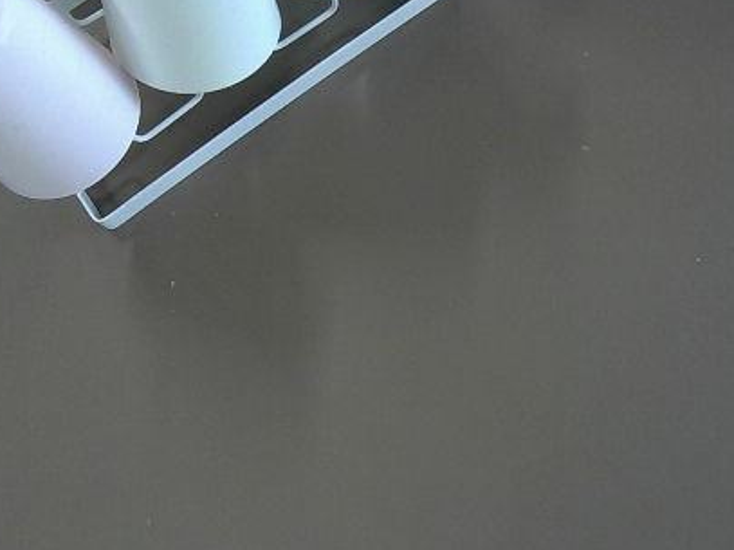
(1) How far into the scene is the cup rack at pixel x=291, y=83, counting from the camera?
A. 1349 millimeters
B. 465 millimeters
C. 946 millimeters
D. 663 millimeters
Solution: B. 465 millimeters
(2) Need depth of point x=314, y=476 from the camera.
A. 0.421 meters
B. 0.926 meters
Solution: A. 0.421 meters
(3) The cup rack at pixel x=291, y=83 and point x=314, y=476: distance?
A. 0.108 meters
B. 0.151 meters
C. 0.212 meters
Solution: C. 0.212 meters
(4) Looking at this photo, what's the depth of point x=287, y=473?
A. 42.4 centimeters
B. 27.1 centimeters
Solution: A. 42.4 centimeters
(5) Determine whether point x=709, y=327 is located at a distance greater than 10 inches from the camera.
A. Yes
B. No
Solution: A. Yes
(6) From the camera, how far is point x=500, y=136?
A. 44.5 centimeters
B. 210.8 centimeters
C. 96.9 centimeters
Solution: A. 44.5 centimeters
